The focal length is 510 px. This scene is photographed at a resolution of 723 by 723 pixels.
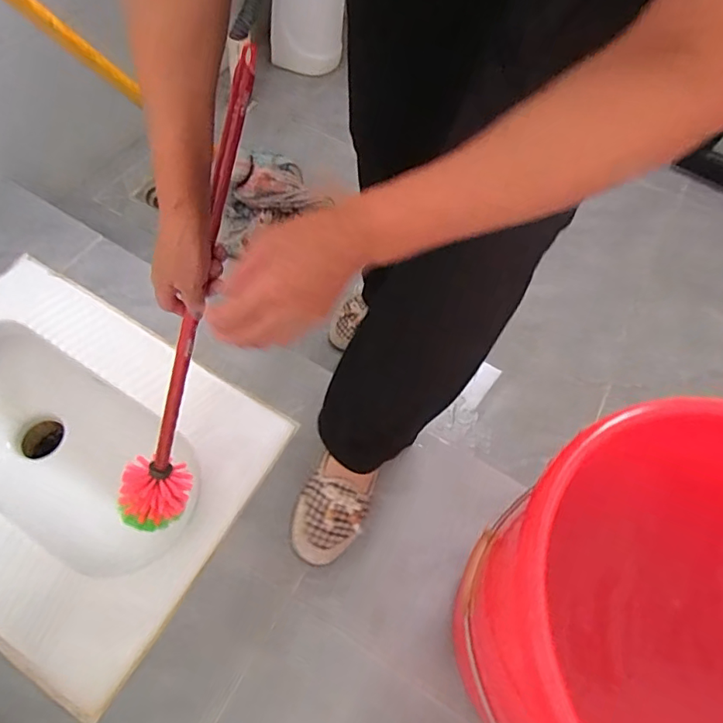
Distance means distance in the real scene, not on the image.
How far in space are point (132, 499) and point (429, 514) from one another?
393 mm

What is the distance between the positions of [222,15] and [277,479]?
55.1 centimetres

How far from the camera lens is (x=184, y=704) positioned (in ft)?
1.917

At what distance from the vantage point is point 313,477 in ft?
2.202

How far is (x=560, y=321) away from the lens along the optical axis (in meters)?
1.086

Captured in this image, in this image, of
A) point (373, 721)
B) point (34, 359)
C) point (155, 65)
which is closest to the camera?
point (155, 65)

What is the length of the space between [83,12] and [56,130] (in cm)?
24.9

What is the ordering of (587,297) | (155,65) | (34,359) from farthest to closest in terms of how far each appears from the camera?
(587,297) → (34,359) → (155,65)

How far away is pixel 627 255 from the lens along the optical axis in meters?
1.148

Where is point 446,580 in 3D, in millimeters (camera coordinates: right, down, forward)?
(106, 286, 690)

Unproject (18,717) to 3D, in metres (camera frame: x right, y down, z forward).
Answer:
(-0.389, 0.401, 0.553)

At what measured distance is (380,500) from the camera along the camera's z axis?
734 millimetres

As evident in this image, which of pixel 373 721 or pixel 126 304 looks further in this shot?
pixel 126 304

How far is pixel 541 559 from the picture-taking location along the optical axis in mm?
379

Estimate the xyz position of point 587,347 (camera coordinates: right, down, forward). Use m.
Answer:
(0.443, -0.029, 1.071)

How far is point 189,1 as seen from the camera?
0.350 meters

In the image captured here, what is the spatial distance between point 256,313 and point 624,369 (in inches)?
36.06

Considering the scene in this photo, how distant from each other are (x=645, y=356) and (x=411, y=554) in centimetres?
67.9

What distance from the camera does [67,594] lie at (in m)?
0.612

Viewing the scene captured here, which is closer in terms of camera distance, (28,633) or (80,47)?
(28,633)

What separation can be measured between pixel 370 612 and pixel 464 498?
0.198 meters

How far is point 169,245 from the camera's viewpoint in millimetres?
451

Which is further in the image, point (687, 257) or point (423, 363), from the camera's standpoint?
point (687, 257)
